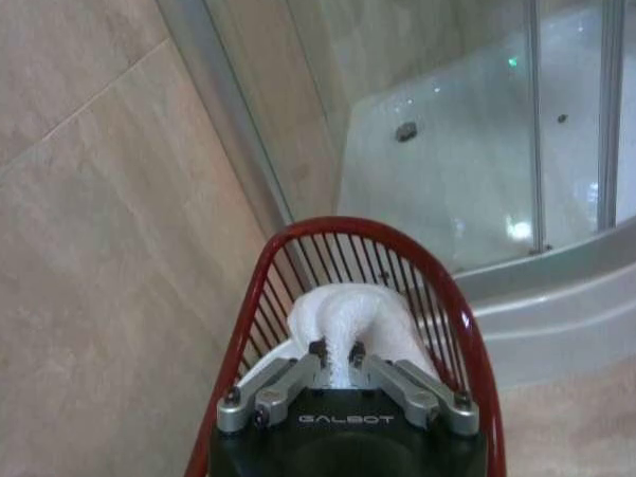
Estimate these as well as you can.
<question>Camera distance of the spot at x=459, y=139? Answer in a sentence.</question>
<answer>It's 17.8 in away.</answer>
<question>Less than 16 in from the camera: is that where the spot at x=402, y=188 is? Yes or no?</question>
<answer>No</answer>
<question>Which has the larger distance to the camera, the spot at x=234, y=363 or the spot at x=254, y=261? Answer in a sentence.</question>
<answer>The spot at x=254, y=261 lies farther out.</answer>
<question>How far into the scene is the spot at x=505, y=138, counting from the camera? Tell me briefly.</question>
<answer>Looks like 17.3 in.</answer>
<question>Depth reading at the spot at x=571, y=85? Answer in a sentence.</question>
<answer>I'd estimate 16.2 in.</answer>
